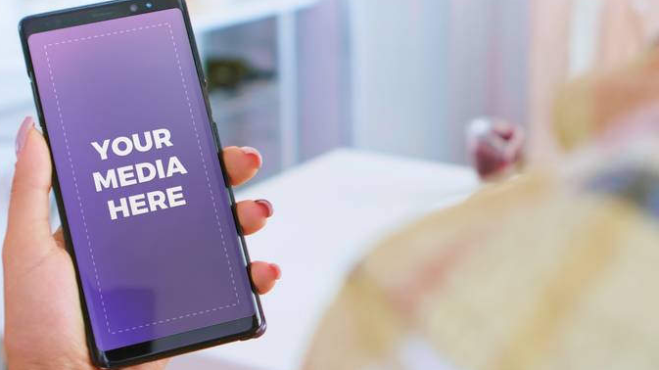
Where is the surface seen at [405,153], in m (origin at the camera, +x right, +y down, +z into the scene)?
(0.28, -0.12, 3.79)

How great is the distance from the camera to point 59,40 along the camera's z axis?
806 mm

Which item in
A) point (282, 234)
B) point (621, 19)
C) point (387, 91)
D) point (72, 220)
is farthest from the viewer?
point (387, 91)

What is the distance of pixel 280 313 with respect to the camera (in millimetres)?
1112

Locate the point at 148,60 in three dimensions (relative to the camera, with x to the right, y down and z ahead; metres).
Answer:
(-0.14, -0.10, 0.81)

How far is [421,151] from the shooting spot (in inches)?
150

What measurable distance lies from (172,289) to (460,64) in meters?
3.06

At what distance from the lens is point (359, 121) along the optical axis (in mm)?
3558

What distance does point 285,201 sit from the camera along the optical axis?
4.71 feet

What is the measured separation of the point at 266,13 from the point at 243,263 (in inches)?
97.4

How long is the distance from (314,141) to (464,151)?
59cm

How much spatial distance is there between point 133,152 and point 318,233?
0.56m

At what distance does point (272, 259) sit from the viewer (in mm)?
1241

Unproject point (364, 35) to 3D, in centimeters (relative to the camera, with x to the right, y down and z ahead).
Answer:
(12, -50, 352)

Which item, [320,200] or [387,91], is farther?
[387,91]

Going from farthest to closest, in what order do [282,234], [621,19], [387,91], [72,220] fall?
[387,91]
[621,19]
[282,234]
[72,220]

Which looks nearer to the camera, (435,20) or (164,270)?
(164,270)

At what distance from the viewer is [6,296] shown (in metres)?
0.74

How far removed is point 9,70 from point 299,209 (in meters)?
1.18

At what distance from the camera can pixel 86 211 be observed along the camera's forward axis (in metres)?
0.76

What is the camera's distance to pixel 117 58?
810 mm

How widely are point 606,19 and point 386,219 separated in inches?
78.9

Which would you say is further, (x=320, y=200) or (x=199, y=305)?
(x=320, y=200)
